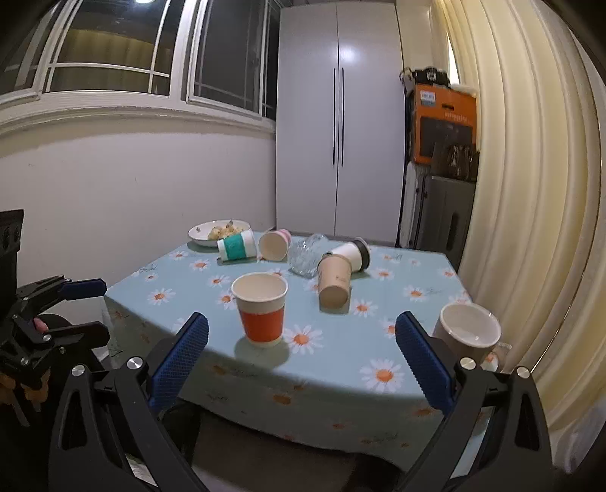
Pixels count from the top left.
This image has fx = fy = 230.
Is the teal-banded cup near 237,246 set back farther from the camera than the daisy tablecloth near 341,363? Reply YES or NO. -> YES
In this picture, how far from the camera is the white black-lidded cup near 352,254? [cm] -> 49.2 centimeters
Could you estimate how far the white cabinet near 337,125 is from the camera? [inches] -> 61.3 inches
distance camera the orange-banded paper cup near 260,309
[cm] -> 27.6 centimeters
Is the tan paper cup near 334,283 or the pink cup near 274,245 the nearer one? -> The tan paper cup
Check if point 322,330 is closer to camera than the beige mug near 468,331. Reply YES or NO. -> NO
